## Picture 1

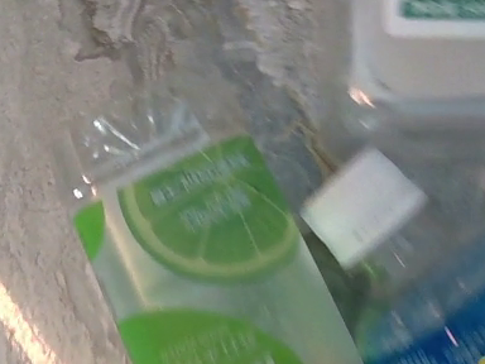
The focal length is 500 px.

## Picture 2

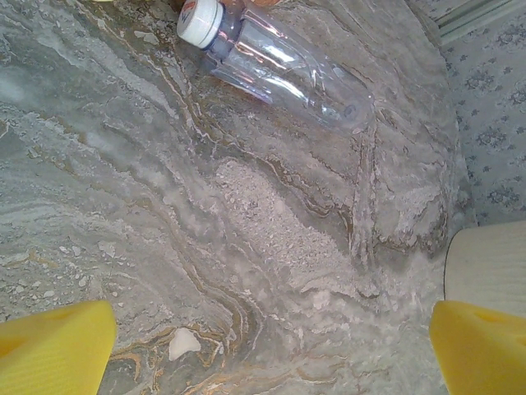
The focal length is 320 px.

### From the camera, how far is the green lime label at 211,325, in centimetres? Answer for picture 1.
12.1 centimetres.

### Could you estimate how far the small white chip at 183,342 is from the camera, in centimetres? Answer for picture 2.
I'd estimate 20.1 centimetres.

